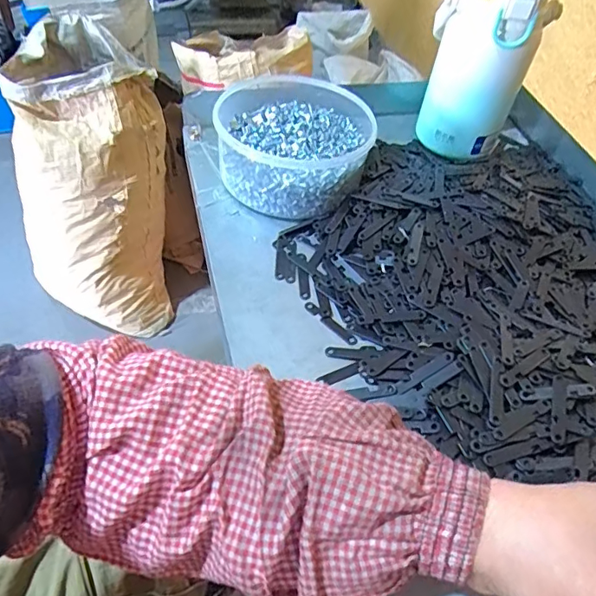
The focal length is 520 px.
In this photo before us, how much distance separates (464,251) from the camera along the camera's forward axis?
449 mm

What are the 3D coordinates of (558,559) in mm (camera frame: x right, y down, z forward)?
(110, 110, 218)

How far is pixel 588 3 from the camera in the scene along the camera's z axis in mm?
1381

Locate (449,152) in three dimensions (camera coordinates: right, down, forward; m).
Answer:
(0.166, -0.160, 0.568)

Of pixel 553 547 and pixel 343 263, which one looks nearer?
pixel 553 547

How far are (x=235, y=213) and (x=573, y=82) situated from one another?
4.655ft

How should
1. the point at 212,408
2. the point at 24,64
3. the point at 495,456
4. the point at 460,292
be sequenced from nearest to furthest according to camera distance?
the point at 212,408 < the point at 495,456 < the point at 460,292 < the point at 24,64

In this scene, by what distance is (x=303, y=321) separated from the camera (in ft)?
1.340

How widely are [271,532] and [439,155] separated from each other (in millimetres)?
461

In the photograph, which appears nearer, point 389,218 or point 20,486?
point 20,486

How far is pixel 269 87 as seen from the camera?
0.543 metres

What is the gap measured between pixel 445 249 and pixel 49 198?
98.0cm

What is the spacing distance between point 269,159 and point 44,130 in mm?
790

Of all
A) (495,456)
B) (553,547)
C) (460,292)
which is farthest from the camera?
(460,292)

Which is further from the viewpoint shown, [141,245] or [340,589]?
[141,245]

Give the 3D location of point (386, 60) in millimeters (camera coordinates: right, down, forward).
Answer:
(372, -996, 2164)

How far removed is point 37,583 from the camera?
0.408 meters

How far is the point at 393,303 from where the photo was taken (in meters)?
0.412

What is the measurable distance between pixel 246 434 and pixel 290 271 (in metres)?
0.203

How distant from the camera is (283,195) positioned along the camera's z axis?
46.6 cm

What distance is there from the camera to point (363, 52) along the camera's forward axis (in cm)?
211.3

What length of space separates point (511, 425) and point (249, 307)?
206 mm

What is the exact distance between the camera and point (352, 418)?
0.262 meters
